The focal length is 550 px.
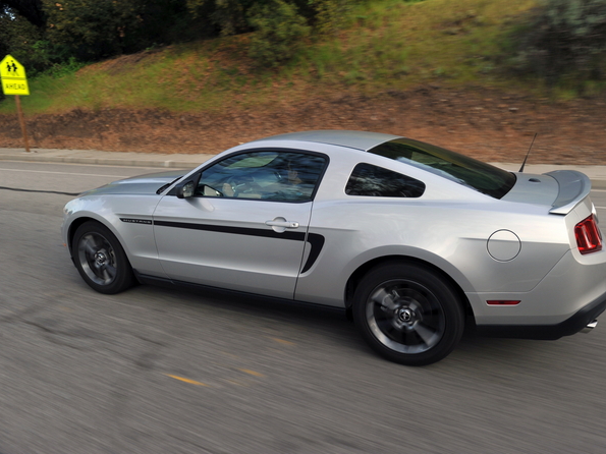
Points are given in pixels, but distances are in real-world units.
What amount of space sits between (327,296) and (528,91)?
12.7 m

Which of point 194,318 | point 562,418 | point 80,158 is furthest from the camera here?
point 80,158

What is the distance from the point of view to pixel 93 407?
3.20m

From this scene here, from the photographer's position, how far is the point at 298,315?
14.8ft

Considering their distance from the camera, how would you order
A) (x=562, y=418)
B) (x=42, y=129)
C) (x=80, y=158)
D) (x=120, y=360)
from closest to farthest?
(x=562, y=418), (x=120, y=360), (x=80, y=158), (x=42, y=129)

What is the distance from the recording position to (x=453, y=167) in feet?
12.7

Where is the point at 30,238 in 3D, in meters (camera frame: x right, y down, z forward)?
(-3.55, 0.15, 7.23)

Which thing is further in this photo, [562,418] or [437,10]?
[437,10]

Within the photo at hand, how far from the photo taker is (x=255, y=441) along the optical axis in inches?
113

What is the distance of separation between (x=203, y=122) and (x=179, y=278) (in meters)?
15.5

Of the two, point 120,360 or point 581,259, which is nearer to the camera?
point 581,259

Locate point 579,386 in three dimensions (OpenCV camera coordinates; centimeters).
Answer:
(167, 96, 329)

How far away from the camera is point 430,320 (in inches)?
136

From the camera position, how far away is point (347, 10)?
19.7 meters

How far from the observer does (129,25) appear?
1022 inches

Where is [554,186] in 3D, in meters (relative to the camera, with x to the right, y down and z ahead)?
(1.75, -0.28, 3.79)

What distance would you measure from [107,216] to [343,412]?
2.80 meters

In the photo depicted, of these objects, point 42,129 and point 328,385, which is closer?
point 328,385

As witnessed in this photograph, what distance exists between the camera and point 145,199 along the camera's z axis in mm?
4644

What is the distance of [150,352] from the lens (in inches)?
153

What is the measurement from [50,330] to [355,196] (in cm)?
259

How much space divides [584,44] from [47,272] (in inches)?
546

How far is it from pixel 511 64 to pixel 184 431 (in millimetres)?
14943
